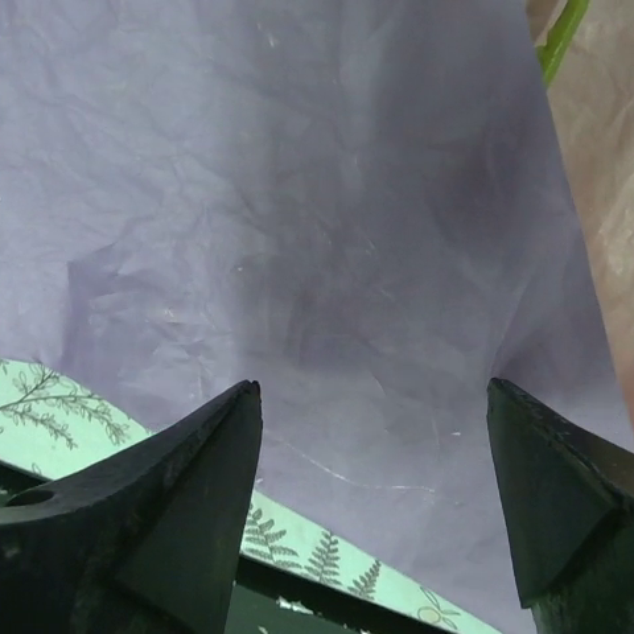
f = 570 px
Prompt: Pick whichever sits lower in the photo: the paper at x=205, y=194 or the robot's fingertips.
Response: The robot's fingertips

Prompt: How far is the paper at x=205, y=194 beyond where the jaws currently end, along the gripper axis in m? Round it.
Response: Approx. 0.06 metres

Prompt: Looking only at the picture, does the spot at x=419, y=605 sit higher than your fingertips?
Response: No

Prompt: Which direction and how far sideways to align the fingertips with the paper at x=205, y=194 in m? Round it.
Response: Left by 0.05 metres

